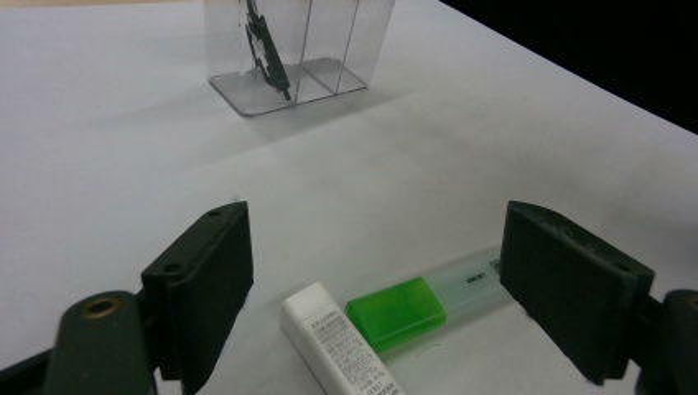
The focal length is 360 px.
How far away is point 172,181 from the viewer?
7.75 inches

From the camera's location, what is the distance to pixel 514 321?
0.184m

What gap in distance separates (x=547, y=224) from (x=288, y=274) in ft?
0.399

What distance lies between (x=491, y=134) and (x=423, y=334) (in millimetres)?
215

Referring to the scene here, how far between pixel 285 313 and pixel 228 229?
0.074 m

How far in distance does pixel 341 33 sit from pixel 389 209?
133 mm

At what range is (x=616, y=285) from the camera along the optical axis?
0.216 ft

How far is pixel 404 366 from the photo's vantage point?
0.155m

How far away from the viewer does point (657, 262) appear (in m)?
0.246

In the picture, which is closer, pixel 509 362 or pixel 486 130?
pixel 509 362

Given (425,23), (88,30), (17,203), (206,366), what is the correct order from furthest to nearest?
(425,23), (88,30), (17,203), (206,366)

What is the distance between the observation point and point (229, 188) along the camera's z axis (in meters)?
0.203

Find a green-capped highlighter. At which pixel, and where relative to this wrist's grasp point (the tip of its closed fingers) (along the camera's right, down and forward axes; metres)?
(399, 310), offset (0.012, 0.042, 0.042)

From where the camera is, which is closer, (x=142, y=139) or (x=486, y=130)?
(x=142, y=139)

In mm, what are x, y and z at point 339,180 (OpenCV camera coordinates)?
(-6, -11, 230)

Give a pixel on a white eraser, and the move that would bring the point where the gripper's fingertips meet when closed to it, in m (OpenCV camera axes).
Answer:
[333, 341], offset (-0.016, 0.047, 0.021)

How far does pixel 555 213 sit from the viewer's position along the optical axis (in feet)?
0.296

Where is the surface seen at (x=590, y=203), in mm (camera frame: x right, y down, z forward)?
(189, 4, 278)

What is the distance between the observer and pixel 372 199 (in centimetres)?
22.4

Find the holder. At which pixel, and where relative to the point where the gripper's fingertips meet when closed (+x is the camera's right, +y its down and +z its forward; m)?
(330, 50), offset (-0.023, -0.115, 0.146)
